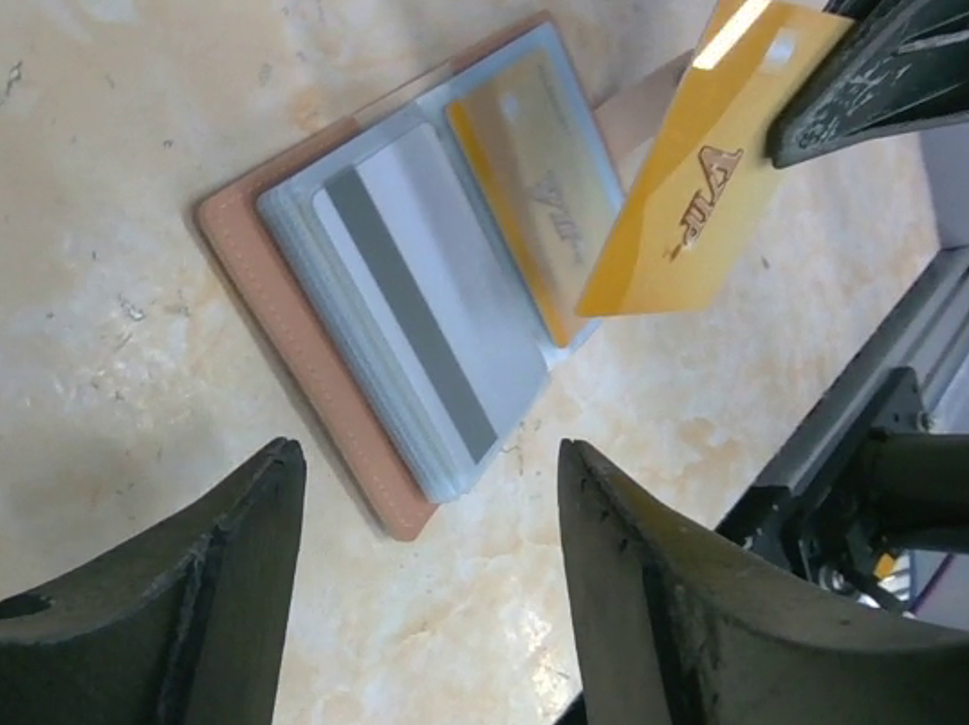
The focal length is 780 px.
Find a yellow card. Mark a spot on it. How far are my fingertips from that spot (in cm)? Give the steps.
Where the fingertips would meet: at (429, 460), depth ≈ 14.9 cm
Yellow card: at (706, 183), depth ≈ 20.1 cm
Ahead = object depth − fingertip depth = 20.1 − 14.9 = 5.2 cm
Right of the fingertips ≈ 7.1 cm
Down from the fingertips ≈ -6.5 cm
Straight-line distance = √(ahead² + right² + down²) = √(5.2² + 7.1² + (-6.5)²) = 10.9 cm
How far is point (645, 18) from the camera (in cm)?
32.1
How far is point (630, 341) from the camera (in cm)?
30.0
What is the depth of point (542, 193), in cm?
25.0
